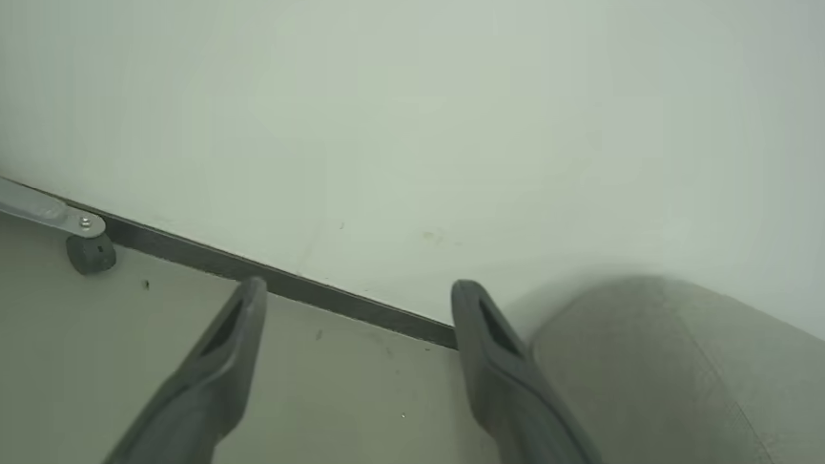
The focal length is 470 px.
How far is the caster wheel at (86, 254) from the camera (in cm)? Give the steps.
True size ≈ 6.0 cm
Edge pixels: (68, 256), (116, 253)
Size in pixels = sqrt((116 - 68)^2 + (256 - 253)^2) = 48 px
Distance from the camera = focal length * true size / size in pixels = 470 * 6.0 / 48 = 58.8 cm
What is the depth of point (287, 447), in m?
0.584
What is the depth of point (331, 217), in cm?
65.4
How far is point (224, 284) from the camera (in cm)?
71.3
